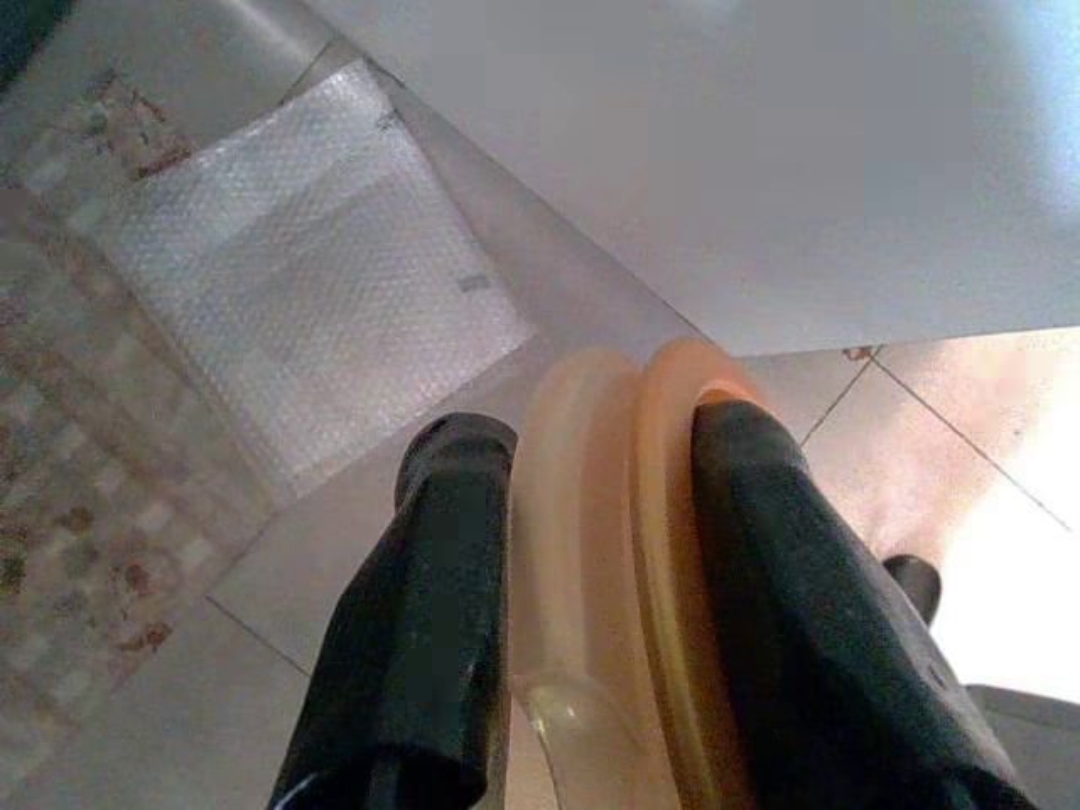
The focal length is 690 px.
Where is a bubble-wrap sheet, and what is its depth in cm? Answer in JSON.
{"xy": [306, 260], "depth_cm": 58.0}
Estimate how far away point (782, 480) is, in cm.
7.0
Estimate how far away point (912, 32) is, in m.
0.187
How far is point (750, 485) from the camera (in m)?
0.069
